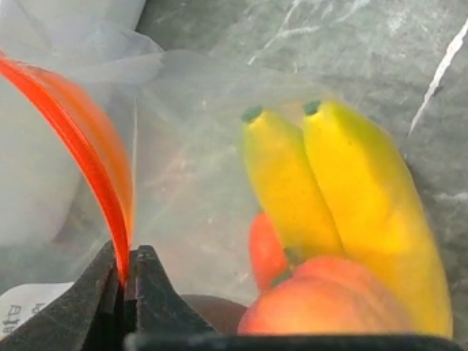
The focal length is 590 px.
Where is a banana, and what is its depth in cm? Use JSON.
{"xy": [362, 174], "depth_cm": 24.7}
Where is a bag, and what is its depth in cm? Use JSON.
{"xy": [182, 153], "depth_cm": 42.8}
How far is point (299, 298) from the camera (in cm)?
23.2
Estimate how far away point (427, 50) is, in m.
0.322
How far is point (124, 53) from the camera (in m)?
0.458
